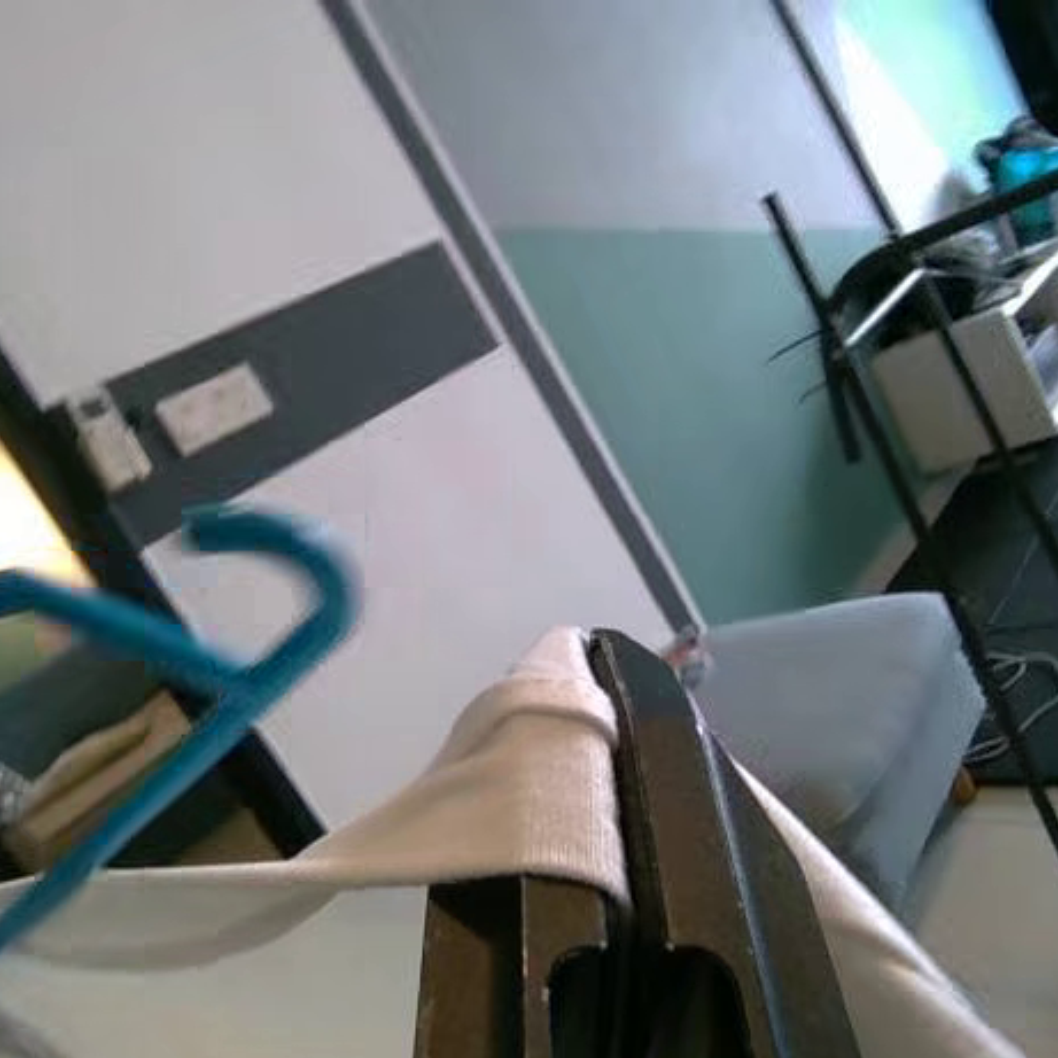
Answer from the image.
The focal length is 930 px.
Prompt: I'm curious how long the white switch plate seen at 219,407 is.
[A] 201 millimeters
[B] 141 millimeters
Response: B

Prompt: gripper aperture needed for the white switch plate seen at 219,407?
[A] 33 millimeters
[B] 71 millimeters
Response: B

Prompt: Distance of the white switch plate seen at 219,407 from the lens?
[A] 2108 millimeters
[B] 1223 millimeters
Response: B

